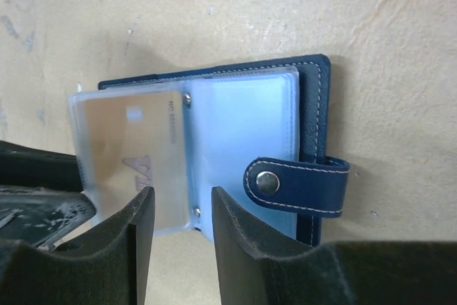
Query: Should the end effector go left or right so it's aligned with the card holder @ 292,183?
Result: right
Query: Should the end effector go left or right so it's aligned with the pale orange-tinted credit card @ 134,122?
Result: left
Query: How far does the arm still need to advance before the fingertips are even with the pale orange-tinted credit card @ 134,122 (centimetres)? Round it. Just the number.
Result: 3
